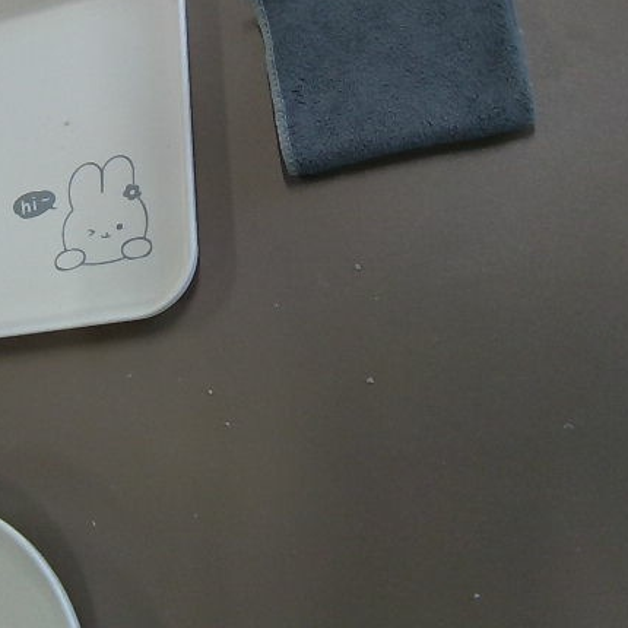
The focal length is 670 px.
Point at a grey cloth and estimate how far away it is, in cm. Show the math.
Location: (392, 35)
Edge pixels: (269, 68), (514, 16)
Span in pixels = sqrt((514 - 269)**2 + (68 - 16)**2) = 250 px
True span ~ 12.4 cm
Depth = focal length * true span / span in pixels = 670 * 12.4 / 250 = 33.2 cm
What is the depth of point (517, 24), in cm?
33.4
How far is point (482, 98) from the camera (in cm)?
32.1
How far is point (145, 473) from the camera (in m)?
0.339
